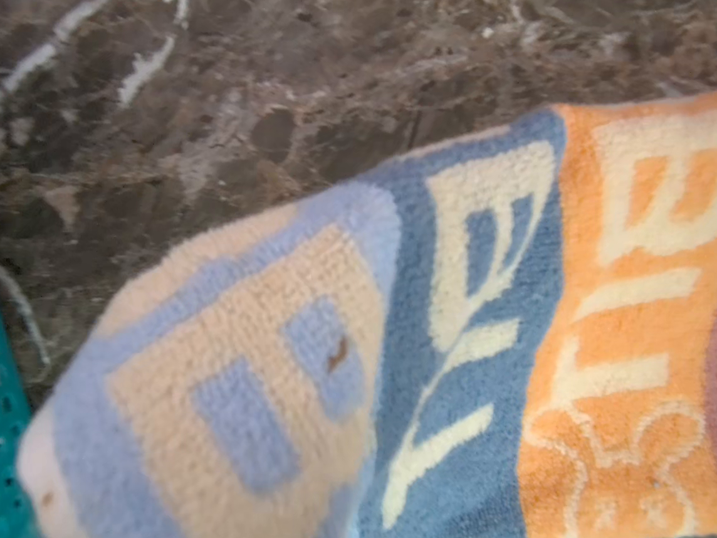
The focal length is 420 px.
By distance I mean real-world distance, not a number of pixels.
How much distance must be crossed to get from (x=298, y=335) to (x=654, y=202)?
0.11 metres

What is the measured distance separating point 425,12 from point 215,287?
0.13 m

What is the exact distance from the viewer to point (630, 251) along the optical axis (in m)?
0.13

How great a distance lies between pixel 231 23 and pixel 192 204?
0.06m

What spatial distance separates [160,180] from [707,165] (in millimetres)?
162

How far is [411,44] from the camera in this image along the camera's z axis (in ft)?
0.52

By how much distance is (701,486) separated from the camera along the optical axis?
152 mm

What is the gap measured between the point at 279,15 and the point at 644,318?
148 mm

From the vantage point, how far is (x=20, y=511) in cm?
12.2

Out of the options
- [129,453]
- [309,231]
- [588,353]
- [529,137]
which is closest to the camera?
[129,453]

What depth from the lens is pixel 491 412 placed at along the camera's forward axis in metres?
0.13

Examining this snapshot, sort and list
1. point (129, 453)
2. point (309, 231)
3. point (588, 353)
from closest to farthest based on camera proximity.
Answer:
point (129, 453) < point (309, 231) < point (588, 353)

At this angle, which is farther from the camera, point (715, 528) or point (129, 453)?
point (715, 528)

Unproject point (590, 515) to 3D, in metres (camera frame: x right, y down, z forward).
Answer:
(0.073, 0.075, 0.147)

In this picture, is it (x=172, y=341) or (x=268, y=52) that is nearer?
(x=172, y=341)

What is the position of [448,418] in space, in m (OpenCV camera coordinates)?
(0.024, 0.039, 0.122)

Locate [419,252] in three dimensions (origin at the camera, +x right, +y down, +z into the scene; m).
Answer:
(0.010, -0.002, 0.080)

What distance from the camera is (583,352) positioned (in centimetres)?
14.0

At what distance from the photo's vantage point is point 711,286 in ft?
0.48

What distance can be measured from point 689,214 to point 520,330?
2.04 inches

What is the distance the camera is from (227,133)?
6.00 inches

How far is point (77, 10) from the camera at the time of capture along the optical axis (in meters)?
0.14

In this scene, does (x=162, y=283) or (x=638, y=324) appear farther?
(x=638, y=324)
